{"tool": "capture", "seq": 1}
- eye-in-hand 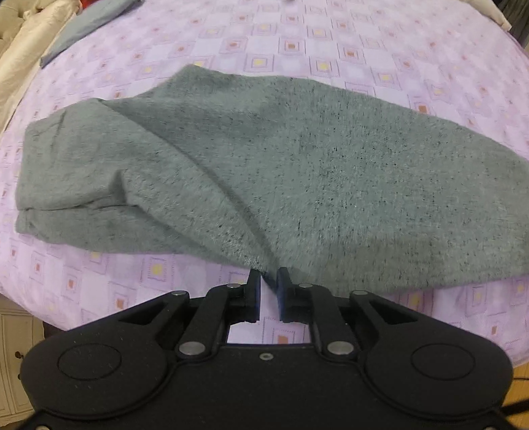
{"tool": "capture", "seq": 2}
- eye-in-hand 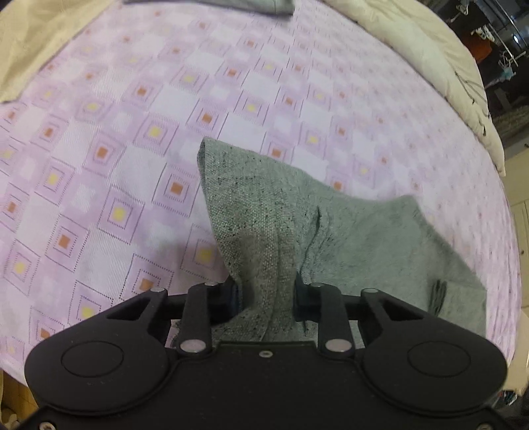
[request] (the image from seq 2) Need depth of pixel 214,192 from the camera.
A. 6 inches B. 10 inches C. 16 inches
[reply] A
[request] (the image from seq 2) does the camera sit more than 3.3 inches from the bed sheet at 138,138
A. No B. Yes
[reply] B
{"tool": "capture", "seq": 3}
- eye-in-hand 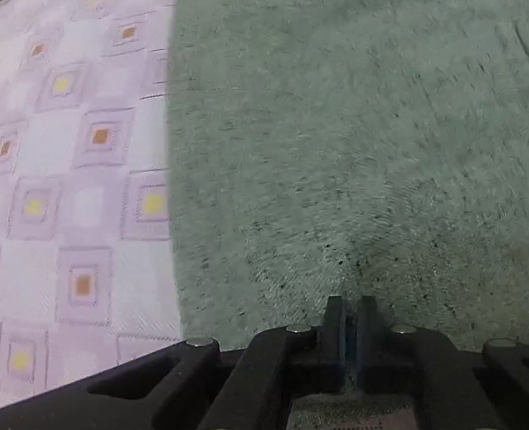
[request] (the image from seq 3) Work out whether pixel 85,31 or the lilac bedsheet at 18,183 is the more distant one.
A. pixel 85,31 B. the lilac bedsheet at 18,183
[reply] A
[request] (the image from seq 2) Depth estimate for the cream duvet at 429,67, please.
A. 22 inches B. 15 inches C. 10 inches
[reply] A
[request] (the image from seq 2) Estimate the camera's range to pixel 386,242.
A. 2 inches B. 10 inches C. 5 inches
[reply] B
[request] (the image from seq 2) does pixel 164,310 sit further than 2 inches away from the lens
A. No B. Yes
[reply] B
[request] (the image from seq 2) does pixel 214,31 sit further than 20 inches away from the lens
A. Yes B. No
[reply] B
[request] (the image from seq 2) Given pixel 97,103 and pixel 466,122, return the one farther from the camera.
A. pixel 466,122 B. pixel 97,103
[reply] A
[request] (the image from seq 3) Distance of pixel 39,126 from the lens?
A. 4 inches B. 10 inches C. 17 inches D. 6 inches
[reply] B
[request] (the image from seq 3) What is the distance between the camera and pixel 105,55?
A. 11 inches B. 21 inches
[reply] A
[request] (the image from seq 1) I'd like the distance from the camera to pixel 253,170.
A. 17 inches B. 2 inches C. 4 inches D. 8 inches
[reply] D
